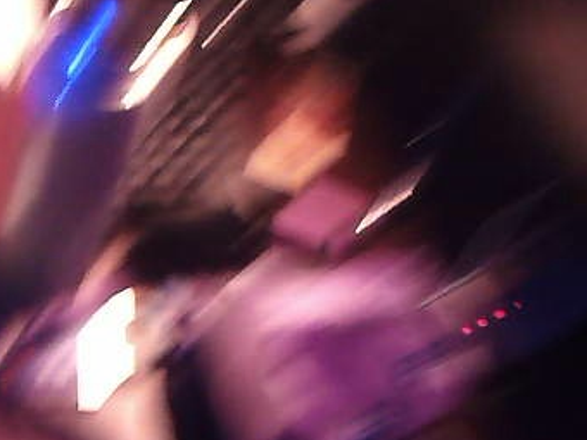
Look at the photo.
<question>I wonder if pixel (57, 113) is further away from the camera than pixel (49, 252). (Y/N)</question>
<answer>N</answer>
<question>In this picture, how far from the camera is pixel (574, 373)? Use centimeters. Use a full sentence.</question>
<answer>The depth at pixel (574, 373) is 62.8 cm.</answer>
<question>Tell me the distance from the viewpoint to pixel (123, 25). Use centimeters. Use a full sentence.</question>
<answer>The camera is separated from pixel (123, 25) by 39.3 cm.</answer>
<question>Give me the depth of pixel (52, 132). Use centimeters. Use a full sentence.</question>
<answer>Along the camera's viewing axis, pixel (52, 132) is 39.4 cm out.</answer>
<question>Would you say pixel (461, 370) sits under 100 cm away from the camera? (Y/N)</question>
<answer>Y</answer>
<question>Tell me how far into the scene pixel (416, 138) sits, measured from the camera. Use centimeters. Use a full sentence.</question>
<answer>Pixel (416, 138) is at a depth of 77.1 cm.</answer>
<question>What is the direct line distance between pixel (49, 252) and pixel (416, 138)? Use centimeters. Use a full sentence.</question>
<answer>The direct distance between pixel (49, 252) and pixel (416, 138) works out to 42.3 cm.</answer>
